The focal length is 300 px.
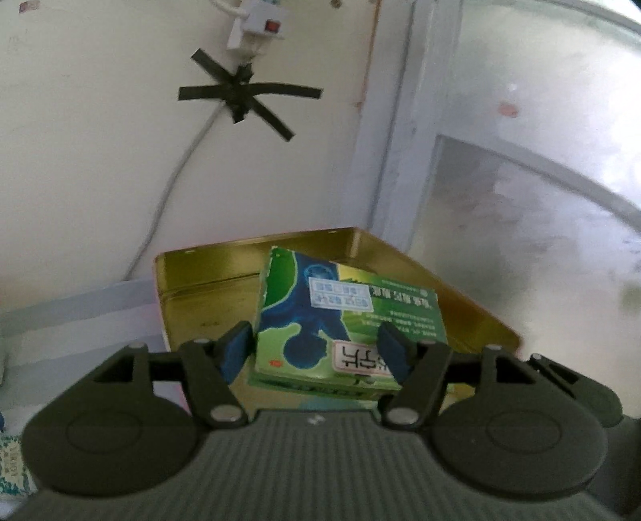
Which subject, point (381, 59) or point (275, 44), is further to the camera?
point (381, 59)

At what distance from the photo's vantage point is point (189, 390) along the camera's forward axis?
0.226ft

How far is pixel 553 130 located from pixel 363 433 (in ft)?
1.519

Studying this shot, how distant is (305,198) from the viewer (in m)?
0.533

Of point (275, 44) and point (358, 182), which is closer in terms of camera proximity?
point (275, 44)

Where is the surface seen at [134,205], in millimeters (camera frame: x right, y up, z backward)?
(-242, 77, -342)

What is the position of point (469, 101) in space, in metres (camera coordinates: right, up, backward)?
(0.248, 0.261, -0.386)

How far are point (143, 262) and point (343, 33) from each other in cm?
50.0

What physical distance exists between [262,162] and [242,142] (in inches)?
1.94

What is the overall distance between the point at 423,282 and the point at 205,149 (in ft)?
1.114

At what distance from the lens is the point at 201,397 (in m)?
0.067

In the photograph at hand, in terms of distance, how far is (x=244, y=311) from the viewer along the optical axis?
0.332m

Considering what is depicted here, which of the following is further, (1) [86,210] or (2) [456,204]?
(2) [456,204]

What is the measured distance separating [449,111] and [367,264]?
29.4 cm

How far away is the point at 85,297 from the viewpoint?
30.6 cm

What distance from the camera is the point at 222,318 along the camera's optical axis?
1.028 feet

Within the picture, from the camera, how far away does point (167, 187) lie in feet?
1.192

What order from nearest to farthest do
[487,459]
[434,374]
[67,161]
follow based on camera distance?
[487,459] → [434,374] → [67,161]

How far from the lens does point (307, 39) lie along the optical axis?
37.9 cm

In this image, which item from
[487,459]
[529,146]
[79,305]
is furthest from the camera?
[529,146]

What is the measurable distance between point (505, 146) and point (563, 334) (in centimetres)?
29.9

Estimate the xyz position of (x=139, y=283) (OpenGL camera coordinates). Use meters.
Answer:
(-0.241, -0.028, -0.357)

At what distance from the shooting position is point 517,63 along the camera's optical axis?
30.4 centimetres
